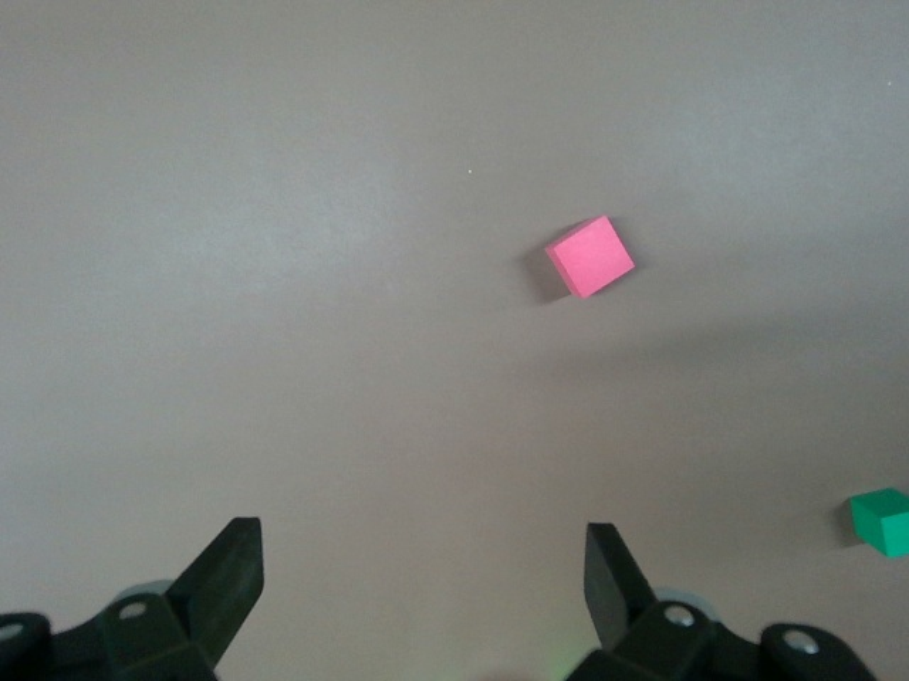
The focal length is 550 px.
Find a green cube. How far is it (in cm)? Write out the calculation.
Position in the image: (884, 521)
Edge pixels: (879, 491), (879, 551)
Apparent size = 551 - 491 = 60 px
Physical size ≈ 6.6 cm
Distance from the camera = focal length × physical size / apparent size = 550 × 6.6 / 60 = 60.5 cm
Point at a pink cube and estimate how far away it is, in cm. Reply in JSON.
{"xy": [592, 256], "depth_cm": 53.5}
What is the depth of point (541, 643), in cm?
68.1
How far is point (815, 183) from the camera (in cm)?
57.3
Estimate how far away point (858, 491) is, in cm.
63.4
